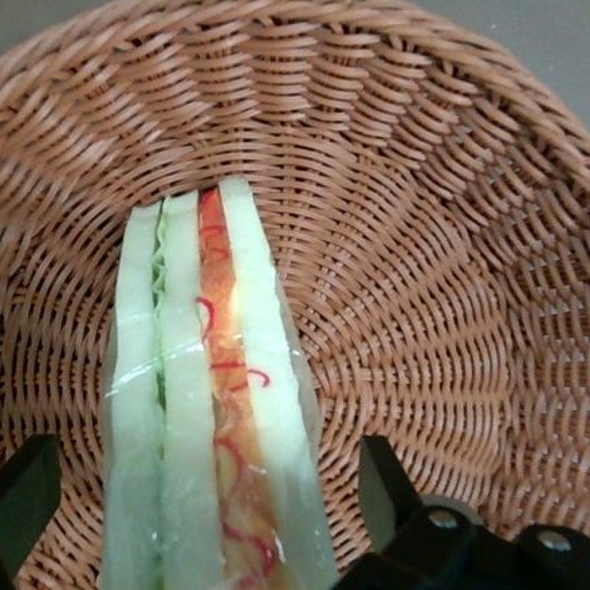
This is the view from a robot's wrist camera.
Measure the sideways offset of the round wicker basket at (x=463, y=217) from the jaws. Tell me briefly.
Estimate: 10.2 cm right.
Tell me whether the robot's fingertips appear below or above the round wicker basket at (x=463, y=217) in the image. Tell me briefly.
In the image, the robot's fingertips are below the round wicker basket at (x=463, y=217).
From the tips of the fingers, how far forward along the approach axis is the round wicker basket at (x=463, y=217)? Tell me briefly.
The round wicker basket at (x=463, y=217) is 6.8 cm ahead.
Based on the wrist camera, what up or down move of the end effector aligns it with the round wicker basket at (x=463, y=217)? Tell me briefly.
6.7 cm up relative to the gripper axis.
